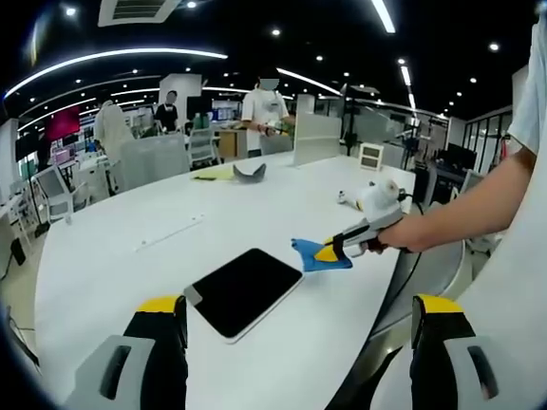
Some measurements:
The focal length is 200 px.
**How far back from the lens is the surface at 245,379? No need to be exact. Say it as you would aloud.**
Twenty-two centimetres.

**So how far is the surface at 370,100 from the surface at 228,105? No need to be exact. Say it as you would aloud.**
Four hundred forty-two centimetres.

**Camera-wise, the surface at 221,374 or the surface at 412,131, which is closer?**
The surface at 221,374.

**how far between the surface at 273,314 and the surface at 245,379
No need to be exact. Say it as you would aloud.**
Fourteen centimetres.

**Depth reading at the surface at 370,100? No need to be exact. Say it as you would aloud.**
Five hundred three centimetres.

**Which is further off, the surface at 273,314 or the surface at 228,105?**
The surface at 228,105.

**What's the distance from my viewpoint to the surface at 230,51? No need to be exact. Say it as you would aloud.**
Three hundred ninety-two centimetres.

